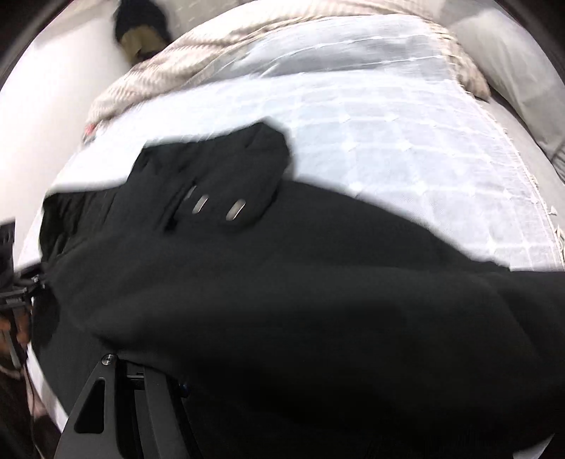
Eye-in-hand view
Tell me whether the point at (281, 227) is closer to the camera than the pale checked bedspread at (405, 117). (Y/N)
Y

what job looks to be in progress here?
handling a black garment on a bed, maybe folding it

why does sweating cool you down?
Evaporating sweat takes heat away from the skin.

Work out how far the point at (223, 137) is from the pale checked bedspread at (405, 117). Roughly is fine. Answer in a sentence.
That's roughly 11 inches.

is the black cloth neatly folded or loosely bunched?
loosely bunched

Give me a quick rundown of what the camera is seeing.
A large piece of black fabric, probably a garment, fills the middle and bottom of the view, with two small shiny metallic bits near its top. It's over a pale bed cover with a light grid pattern, with a beige striped cloth and grey fabric at the far end. Dark gripper parts show at the left and bottom edges, and the picture is a bit blurry.

